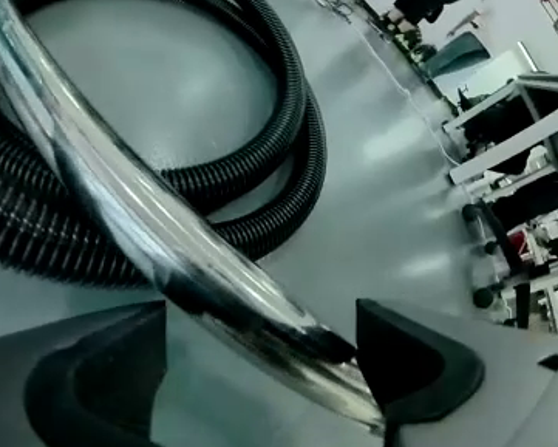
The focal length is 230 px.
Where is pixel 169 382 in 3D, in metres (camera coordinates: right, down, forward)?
(-0.075, 0.116, 0.144)

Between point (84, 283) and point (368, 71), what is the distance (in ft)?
3.274

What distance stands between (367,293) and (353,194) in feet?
0.488

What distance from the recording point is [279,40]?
0.908 feet

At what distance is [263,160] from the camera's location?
0.208m

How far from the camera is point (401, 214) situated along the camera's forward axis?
440mm

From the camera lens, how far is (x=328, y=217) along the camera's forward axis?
0.987ft

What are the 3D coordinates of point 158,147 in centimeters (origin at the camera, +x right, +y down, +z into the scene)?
(-11.0, -6.7, 19.0)

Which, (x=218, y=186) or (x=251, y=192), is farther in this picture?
(x=251, y=192)

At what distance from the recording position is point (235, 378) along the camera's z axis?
0.173 meters

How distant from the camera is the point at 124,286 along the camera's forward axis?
13.8 cm

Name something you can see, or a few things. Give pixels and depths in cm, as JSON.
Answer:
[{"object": "wand", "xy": [81, 172], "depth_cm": 8.7}]

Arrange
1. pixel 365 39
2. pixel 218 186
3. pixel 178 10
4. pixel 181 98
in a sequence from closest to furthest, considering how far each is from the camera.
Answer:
pixel 218 186, pixel 181 98, pixel 178 10, pixel 365 39

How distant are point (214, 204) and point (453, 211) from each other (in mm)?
874

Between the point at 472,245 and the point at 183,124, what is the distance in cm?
103.1

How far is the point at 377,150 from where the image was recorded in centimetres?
48.4

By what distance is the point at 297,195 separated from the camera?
230 mm

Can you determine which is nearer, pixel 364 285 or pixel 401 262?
pixel 364 285
